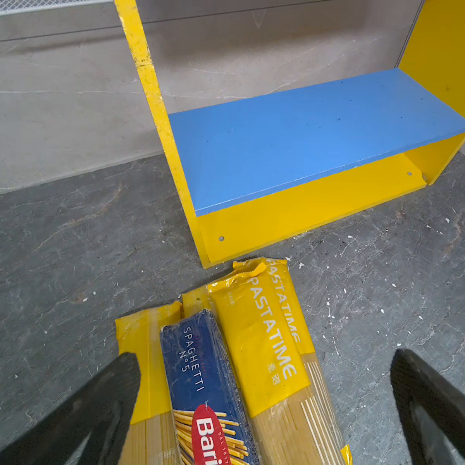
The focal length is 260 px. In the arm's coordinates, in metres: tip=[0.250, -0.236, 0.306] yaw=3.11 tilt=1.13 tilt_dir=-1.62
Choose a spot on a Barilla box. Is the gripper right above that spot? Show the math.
Barilla box: pixel (205, 383)
Where the gripper would land: (256, 417)
Error right in the picture ≈ -0.059 m
Error up in the picture ≈ 0.029 m
Picture right, in the arm's axes = (cos(yaw), sin(yaw)) = (cos(3.11), sin(3.11)) = (-1.000, 0.032)
Picture up, in the arm's axes = (-sin(yaw), cos(yaw)) = (-0.032, -1.000)
Move = error right · picture right + error up · picture up = -0.059 · (-1.000, 0.032) + 0.029 · (-0.032, -1.000) = (0.058, -0.031) m
Goal = tip + move = (0.250, -0.236) + (0.058, -0.031) = (0.308, -0.267) m
Distance to move = √(0.058² + (-0.031)²) = 0.066 m
Lined up (within 0.02 m)? 0.066 ≥ 0.02, so no
